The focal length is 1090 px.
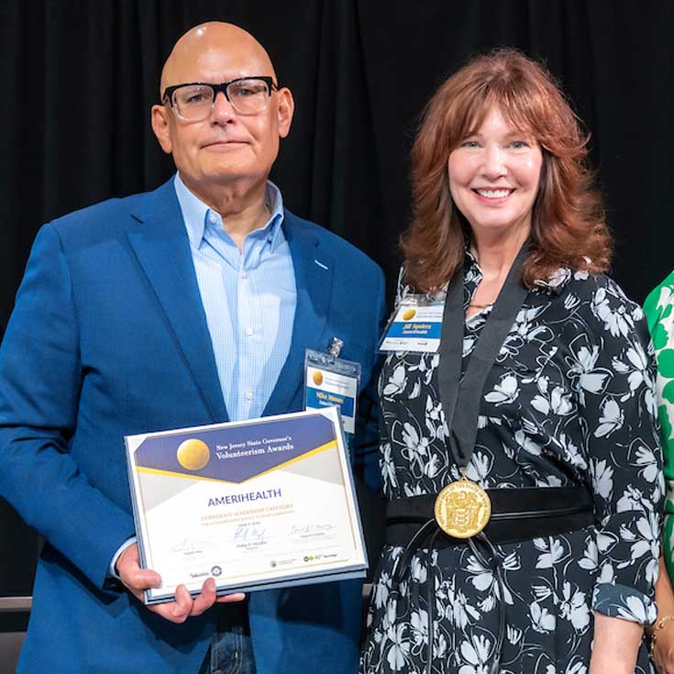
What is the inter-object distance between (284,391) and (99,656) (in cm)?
61

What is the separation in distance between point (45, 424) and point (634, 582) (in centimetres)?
114

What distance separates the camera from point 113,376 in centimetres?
211

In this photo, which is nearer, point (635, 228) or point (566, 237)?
point (566, 237)

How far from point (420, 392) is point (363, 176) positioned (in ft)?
4.70

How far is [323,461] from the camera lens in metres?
2.00

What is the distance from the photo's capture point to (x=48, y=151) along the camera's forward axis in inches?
128

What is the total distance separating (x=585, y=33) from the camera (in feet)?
11.1

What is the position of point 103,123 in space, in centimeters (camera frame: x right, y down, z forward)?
(-70, -64, 325)

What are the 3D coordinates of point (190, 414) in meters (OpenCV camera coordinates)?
(-0.28, 0.15, 2.11)

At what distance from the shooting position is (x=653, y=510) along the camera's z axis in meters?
1.98

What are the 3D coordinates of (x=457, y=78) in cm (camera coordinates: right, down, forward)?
(24, -52, 221)

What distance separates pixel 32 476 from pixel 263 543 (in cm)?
47

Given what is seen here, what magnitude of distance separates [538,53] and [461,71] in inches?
47.4

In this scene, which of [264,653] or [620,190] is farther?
[620,190]

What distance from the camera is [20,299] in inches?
85.1

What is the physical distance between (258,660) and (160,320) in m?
0.68

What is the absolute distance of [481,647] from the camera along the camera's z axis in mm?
1978

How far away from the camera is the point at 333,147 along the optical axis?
3354 mm

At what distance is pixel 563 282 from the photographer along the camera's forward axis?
6.72 ft

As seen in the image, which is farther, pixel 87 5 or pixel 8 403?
pixel 87 5
